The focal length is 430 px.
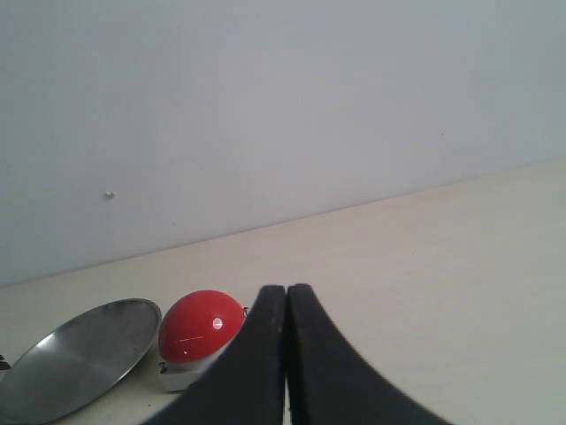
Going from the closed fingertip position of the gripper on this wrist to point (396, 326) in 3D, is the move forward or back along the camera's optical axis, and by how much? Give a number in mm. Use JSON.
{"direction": "forward", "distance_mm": 304}

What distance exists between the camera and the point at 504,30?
55.6 centimetres

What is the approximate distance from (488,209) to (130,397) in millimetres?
475

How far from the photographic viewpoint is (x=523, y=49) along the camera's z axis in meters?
0.56

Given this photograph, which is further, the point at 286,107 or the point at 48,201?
the point at 48,201

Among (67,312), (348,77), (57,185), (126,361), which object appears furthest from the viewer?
(57,185)

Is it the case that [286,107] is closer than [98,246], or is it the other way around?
[286,107]

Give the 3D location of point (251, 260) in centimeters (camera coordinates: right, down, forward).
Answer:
(-4.4, 9.7, 63.8)

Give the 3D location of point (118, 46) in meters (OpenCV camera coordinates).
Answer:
(-0.235, -0.213, 0.631)

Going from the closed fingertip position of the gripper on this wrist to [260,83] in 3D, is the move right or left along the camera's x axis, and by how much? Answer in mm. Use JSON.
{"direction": "left", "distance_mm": 32}

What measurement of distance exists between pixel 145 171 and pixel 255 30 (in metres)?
0.29

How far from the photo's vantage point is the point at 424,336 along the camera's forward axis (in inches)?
15.80

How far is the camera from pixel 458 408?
32.8 cm

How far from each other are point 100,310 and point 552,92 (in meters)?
0.68

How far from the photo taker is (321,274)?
0.55 metres

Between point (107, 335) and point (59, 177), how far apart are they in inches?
12.05

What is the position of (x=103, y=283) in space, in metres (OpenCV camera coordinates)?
(-0.299, 0.149, 0.734)

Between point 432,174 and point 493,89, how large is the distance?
0.14 meters

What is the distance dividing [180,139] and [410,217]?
365mm

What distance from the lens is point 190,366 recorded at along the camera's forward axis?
42.4 cm

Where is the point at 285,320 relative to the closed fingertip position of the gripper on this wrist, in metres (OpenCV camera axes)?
(-0.001, -0.006, -0.023)

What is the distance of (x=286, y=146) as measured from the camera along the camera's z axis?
664 millimetres

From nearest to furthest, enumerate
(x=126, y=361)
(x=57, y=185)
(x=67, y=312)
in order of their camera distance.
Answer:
1. (x=126, y=361)
2. (x=67, y=312)
3. (x=57, y=185)

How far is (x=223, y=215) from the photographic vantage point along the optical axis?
0.73 metres

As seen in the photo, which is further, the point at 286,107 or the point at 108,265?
the point at 108,265

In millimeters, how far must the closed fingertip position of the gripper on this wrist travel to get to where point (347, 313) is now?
360

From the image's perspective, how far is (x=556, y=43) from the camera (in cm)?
55.5
